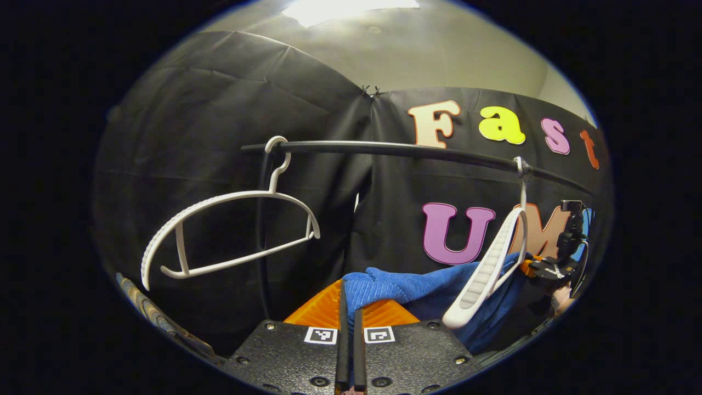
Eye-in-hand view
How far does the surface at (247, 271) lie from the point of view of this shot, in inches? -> 19.0
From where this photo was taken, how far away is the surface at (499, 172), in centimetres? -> 52.4
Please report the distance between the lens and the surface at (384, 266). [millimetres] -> 787
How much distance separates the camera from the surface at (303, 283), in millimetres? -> 669
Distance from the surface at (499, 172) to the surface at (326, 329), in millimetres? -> 804
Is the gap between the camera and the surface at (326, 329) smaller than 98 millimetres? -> Yes
